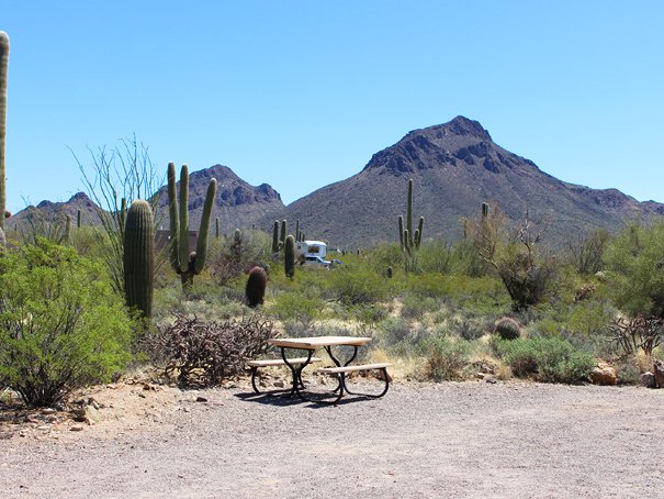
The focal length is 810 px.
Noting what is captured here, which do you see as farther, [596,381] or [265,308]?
[265,308]

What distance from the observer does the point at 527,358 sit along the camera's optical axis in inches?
530

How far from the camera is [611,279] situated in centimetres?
2293

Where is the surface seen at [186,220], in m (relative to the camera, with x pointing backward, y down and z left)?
(-24.48, -0.88, 4.41)

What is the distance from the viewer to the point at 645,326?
1510cm

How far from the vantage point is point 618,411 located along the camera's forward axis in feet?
33.1

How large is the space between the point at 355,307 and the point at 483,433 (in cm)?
1746

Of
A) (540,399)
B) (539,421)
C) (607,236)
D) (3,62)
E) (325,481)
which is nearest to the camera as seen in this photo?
(325,481)

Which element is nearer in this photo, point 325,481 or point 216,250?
point 325,481

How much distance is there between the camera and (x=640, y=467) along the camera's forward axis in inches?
280

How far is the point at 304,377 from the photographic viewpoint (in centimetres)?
1286

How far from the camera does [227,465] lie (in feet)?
24.0

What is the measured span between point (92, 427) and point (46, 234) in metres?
13.4

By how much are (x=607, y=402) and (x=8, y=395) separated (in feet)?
25.1

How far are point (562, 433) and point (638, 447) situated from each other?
3.03 feet

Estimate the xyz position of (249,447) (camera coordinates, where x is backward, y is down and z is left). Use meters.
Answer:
(-8.10, 1.98, 0.82)

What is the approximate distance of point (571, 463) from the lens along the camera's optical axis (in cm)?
729

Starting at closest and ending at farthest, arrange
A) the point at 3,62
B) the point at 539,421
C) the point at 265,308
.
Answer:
the point at 539,421
the point at 3,62
the point at 265,308

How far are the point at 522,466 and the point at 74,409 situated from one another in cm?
511

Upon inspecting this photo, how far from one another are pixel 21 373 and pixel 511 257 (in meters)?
21.5

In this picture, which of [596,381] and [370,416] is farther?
[596,381]

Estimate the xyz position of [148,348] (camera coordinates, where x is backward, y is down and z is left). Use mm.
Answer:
(-12334, 1514, 2793)

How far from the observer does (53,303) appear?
894cm
